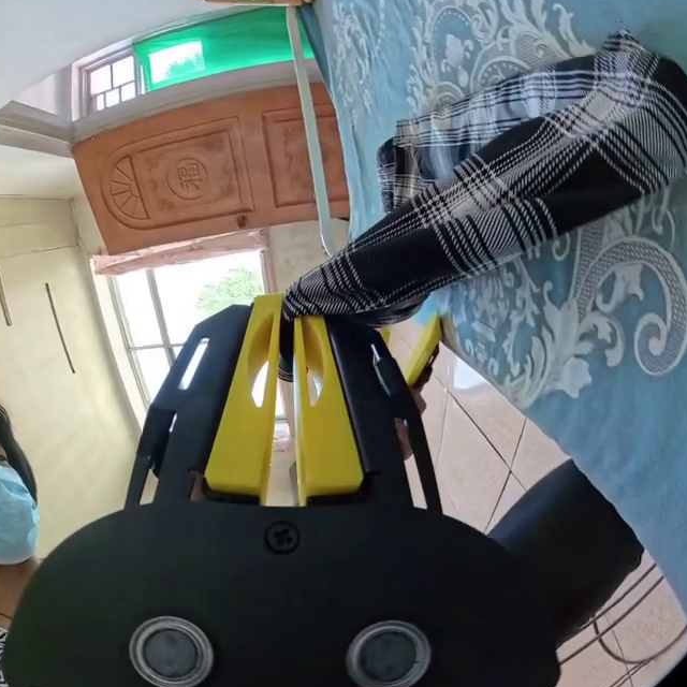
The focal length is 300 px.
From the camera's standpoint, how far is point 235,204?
1.475m

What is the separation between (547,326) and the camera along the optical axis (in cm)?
17.0

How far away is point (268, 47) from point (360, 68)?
2.203m

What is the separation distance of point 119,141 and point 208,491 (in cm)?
187.9

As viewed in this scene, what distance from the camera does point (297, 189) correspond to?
1501 millimetres

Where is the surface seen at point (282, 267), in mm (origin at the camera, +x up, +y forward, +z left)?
(623, 2408, 493)

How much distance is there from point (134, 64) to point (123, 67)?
14.4 cm

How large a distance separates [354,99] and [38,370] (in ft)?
8.655

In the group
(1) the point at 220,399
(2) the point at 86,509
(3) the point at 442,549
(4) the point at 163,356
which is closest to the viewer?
(3) the point at 442,549

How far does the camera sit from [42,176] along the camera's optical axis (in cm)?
107.7

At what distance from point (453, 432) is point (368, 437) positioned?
145.1 centimetres

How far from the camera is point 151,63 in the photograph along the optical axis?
1482 millimetres

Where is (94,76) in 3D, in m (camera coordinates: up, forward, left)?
(2.493, 1.433, 2.216)

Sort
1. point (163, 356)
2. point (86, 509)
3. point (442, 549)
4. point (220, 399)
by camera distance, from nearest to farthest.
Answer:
point (442, 549), point (220, 399), point (86, 509), point (163, 356)

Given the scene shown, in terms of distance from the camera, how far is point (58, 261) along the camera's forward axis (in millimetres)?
1693

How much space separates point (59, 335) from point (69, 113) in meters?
2.065

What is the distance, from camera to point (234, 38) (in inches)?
57.35

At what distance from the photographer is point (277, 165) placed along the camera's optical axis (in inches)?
54.87

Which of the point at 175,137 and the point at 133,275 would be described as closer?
the point at 175,137

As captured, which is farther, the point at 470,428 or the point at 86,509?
the point at 86,509

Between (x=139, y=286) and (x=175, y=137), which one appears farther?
(x=139, y=286)

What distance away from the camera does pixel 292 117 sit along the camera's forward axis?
4.092 ft

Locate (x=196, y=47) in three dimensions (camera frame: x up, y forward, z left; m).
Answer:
(2.402, 1.492, 1.072)
